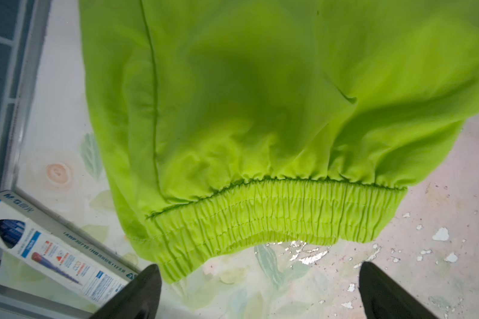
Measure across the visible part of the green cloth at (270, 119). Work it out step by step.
Actual span ≈ 28.2 cm
Opposite edges: (91, 119), (465, 119)
Span in pixels = 465 - 91 = 374 px
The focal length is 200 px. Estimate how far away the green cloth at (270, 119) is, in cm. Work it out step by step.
Depth = focal length · actual span / span in pixels = 200 · 28.2 / 374 = 15.1 cm
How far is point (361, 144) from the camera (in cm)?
15.3
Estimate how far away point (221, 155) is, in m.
0.151
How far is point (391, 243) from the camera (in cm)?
25.5
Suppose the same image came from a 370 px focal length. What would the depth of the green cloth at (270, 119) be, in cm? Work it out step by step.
Depth = focal length · actual span / span in pixels = 370 · 28.2 / 374 = 27.9 cm
